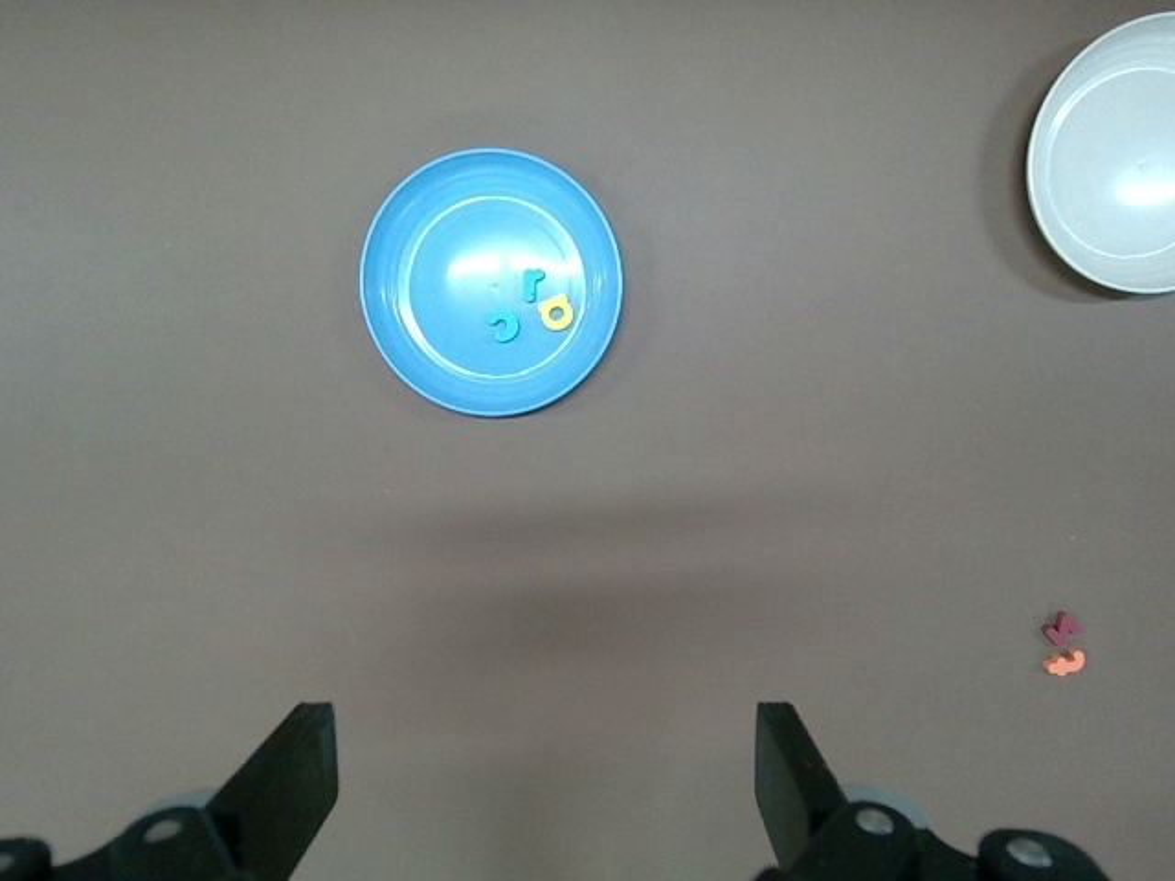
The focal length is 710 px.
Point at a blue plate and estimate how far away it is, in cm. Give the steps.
Pixel: (441, 221)
Endpoints: (491, 149), (491, 415)
Span in pixels = 415 − 149 = 266 px
Physical span ≈ 19.7 cm
Depth = focal length × physical span / span in pixels = 710 × 19.7 / 266 = 52.6 cm
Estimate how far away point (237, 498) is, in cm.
57.8
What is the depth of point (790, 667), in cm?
60.1
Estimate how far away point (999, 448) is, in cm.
57.5
